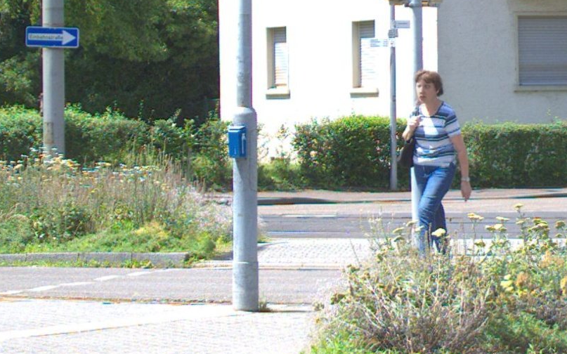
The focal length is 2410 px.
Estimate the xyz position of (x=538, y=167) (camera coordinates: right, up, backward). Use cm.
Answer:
(437, 16, -4111)

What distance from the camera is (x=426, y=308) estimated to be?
1279 centimetres

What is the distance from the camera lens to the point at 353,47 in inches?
1930

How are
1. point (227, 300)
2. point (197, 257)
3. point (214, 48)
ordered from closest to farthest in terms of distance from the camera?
point (227, 300) → point (197, 257) → point (214, 48)

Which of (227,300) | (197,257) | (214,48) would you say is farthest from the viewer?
(214,48)

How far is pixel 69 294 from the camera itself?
17.5 meters

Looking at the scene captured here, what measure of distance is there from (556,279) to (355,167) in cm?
2590

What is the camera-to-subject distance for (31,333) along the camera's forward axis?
14639mm

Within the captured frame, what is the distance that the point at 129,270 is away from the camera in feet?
66.7

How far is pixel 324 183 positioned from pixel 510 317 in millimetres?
26556

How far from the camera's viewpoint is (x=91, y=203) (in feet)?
73.8

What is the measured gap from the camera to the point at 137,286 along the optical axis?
18.3 meters

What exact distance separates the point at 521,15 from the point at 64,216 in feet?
78.9

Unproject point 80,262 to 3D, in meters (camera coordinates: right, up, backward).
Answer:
(-1.80, -0.75, -21.57)

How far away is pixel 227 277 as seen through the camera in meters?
19.5

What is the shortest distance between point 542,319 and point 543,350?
0.20m

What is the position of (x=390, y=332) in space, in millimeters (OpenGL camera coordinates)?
(563, -812, -12634)

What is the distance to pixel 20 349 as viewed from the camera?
13725 mm

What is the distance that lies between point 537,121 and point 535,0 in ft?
17.4

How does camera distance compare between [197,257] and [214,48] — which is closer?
[197,257]

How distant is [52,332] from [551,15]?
3241cm

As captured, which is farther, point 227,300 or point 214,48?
point 214,48
